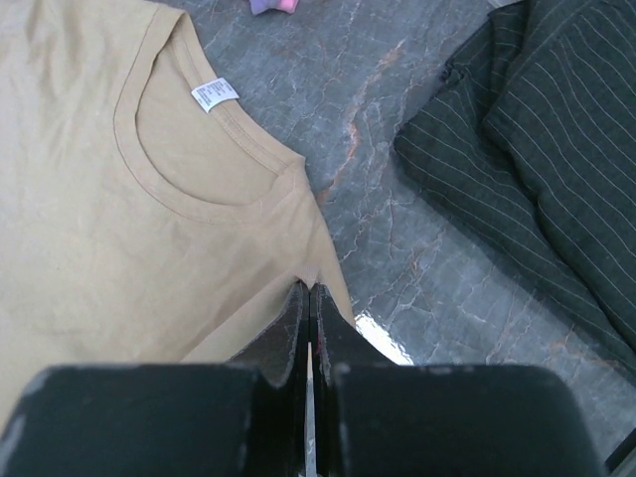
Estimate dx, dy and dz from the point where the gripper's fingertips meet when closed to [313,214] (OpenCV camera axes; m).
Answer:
(0.000, -0.040, 0.141)

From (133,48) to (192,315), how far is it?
233 mm

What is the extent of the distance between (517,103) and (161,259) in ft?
0.919

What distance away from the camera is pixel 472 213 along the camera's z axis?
27.2 cm

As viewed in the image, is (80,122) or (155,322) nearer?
(155,322)

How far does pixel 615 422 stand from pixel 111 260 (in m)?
0.388

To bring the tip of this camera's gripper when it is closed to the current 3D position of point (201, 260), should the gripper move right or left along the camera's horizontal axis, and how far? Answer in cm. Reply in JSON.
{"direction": "left", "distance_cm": 8.5}

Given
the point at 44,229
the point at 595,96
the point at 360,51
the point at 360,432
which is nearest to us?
the point at 360,432

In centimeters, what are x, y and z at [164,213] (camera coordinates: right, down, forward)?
(-11.9, -2.1, 30.4)

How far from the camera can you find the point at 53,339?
28.5 cm

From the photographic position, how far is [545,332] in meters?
0.286

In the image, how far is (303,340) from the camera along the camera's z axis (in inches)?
3.60

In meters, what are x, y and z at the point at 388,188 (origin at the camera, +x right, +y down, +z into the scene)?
(0.057, -0.041, 0.309)

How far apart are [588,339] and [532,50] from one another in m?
0.212

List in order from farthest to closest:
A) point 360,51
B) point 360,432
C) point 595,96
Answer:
point 360,51
point 595,96
point 360,432

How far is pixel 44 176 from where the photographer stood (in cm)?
31.1

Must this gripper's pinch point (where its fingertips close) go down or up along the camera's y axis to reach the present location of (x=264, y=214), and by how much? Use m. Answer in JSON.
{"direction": "up", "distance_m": 0.040}

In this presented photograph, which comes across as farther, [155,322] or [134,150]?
[134,150]

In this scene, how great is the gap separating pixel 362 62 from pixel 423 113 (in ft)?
0.290

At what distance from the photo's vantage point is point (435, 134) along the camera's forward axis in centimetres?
27.5

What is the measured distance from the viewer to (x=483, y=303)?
290 mm

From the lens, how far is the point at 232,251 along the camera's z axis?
296mm

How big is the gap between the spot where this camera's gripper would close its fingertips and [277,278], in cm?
13.1

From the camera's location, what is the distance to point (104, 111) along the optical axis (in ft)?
1.057

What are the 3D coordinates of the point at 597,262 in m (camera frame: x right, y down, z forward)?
(0.190, 0.016, 0.260)

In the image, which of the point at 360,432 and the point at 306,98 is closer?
the point at 360,432

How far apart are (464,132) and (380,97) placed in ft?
0.272
